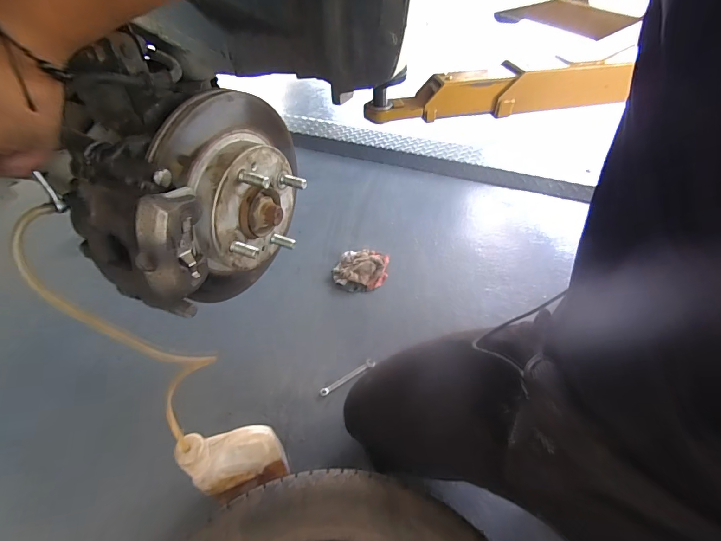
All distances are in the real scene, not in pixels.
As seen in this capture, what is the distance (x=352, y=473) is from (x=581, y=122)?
1323 mm

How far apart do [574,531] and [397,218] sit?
0.994 meters

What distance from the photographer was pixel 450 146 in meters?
1.450

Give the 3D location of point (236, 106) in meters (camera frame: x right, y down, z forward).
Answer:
(-0.119, -0.157, 0.353)

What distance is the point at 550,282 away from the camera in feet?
3.263

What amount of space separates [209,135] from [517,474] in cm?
45.2

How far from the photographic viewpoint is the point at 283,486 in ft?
1.709

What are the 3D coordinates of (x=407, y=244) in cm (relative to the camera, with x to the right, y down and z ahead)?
(14.8, -8.1, 115.1)

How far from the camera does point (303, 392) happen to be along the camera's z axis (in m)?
0.803

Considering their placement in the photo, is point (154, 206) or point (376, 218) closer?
point (154, 206)

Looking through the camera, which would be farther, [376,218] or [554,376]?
[376,218]

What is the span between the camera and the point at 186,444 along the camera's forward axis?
517 mm

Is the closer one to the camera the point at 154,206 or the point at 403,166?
the point at 154,206

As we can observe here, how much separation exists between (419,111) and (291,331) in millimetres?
599

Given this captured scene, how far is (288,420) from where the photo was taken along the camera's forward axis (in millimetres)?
754

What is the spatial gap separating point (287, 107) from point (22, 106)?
189.2 centimetres

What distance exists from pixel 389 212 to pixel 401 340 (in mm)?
528

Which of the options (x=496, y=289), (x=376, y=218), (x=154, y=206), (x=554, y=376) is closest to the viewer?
(x=154, y=206)

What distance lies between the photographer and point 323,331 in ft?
3.011

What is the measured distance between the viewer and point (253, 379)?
0.818 m

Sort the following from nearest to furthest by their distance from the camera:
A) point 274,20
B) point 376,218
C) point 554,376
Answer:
1. point 554,376
2. point 274,20
3. point 376,218

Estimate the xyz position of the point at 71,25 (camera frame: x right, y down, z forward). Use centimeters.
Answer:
(-18.4, -15.6, 23.4)

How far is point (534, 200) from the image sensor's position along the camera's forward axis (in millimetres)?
1261
